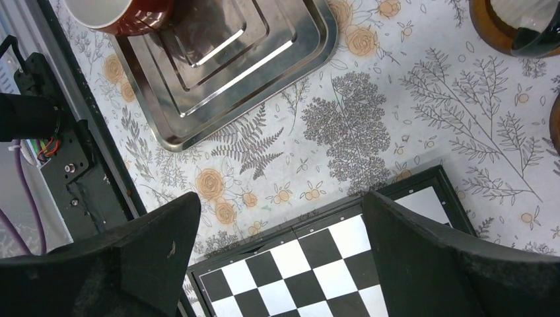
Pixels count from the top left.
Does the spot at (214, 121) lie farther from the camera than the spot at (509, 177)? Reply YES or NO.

YES

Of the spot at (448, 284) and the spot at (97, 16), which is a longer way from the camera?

spot at (97, 16)

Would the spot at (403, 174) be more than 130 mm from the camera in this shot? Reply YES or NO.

YES

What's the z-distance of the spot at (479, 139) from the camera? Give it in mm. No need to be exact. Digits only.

262

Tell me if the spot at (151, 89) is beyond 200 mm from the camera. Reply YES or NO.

YES

